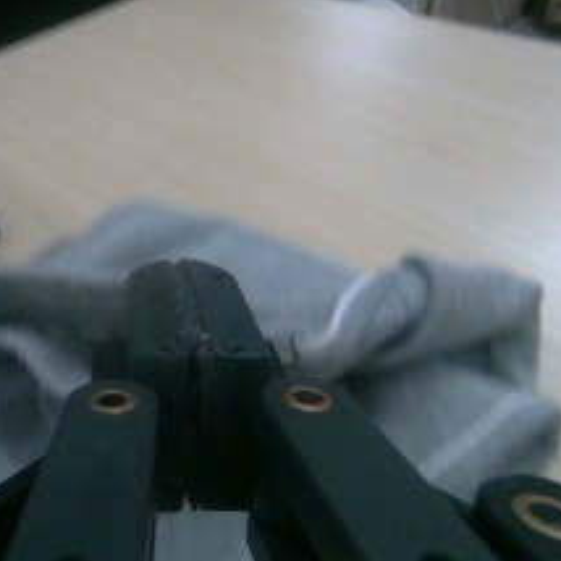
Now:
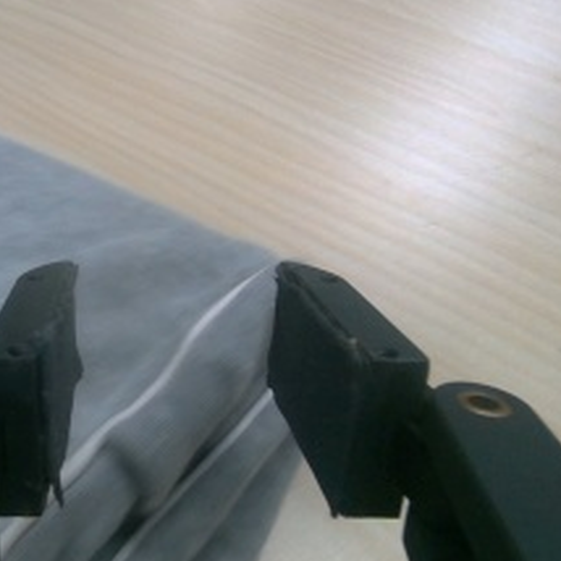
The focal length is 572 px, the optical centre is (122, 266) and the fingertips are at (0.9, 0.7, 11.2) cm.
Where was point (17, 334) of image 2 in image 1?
[370, 367]
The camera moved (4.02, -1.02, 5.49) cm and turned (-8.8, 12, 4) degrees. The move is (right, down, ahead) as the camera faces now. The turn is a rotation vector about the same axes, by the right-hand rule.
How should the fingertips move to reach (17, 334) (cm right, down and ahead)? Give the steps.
Same point in image 1: (370, 367)
Lens distortion: small
Without the rotation = (370, 367) rotated by (8.8, -12, -4) degrees = (238, 262)
Parallax in x = 238 - 17 = 221 px
Pixels from centre = 238 - 122 = 116 px
Depth = (focal length * move right - pixels from centre * move ahead) / parallax = (572 * 4.02 - 116 * 5.49) / 221 = (2299.44 - 636.84) / 221 = 1662.6 / 221 = 7.5 cm
Right of the camera = (x - centre x) * depth / focal length = (17 - 122) * 7.5 / 572 = -1.4 cm
Down from the camera = (y - centre y) * depth / focal length = (334 - 266) * 7.5 / 572 = 0.9 cm
Offset = (right, down, depth) - fingertips = (-1.4, 0.9, 7.5) - (0.9, 0.7, 11.2) = (-2.3, 0.2, -3.7) cm
Between the fingers? maybe
